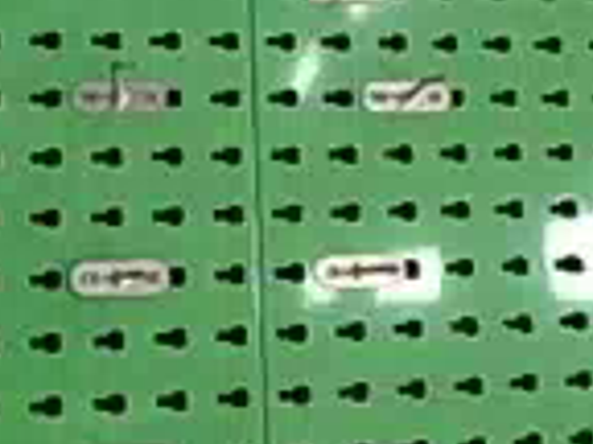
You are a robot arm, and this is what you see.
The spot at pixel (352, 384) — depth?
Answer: About 825 millimeters
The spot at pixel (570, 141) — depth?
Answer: About 885 millimeters
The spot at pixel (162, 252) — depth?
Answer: About 804 millimeters
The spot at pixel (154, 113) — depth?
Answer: About 814 millimeters
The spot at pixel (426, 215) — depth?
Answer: About 851 millimeters
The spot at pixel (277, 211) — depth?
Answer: About 831 millimeters
